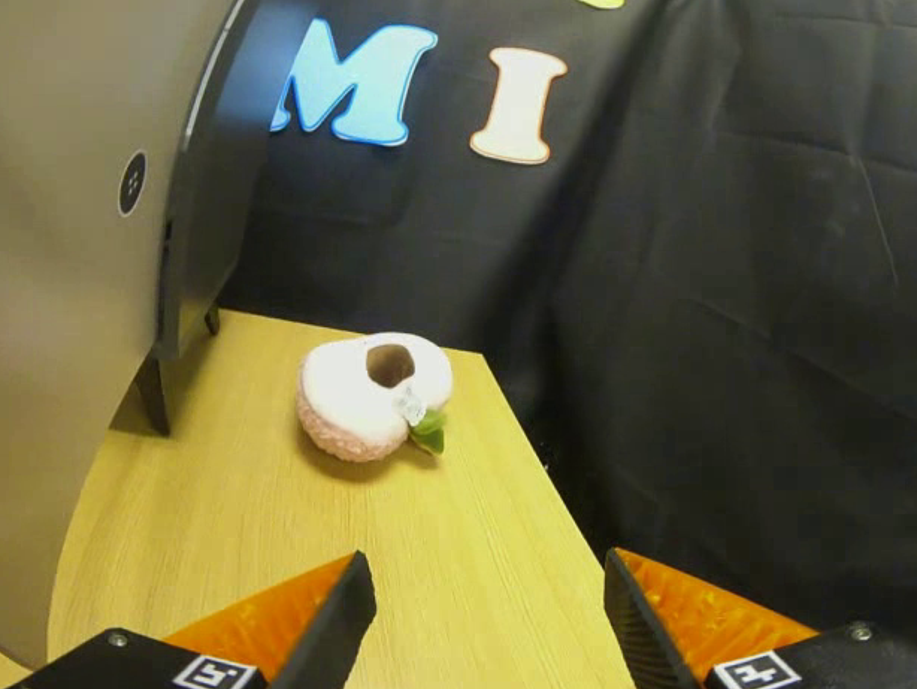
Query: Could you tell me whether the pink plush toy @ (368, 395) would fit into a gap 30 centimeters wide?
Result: yes
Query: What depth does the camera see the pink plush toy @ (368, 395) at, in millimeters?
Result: about 459 millimeters
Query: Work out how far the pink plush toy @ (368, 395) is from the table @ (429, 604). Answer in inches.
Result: about 9.2 inches
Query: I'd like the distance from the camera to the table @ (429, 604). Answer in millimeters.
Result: about 349 millimeters
